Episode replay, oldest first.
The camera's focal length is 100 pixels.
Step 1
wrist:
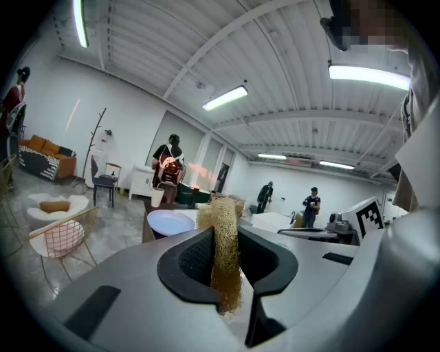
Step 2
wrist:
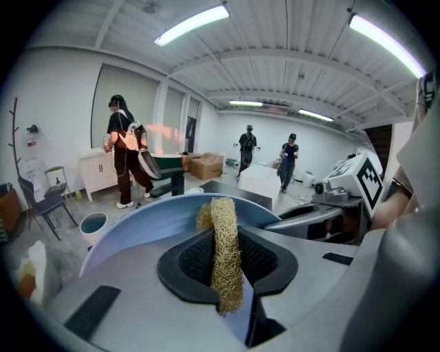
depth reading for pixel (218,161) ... 10 feet
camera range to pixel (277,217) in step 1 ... 7 feet
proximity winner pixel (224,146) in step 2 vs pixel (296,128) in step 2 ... pixel (296,128) in step 2
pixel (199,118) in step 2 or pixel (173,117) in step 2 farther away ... pixel (199,118) in step 2
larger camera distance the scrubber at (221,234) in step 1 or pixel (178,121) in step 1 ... pixel (178,121) in step 1
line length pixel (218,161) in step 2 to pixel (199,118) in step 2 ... 7 feet
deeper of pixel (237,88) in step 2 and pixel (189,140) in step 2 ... pixel (189,140) in step 2
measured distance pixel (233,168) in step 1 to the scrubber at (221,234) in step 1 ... 16 feet
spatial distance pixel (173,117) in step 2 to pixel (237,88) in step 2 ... 7 feet
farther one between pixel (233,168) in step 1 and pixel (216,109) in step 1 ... pixel (233,168) in step 1
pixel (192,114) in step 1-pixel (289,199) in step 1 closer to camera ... pixel (192,114) in step 1
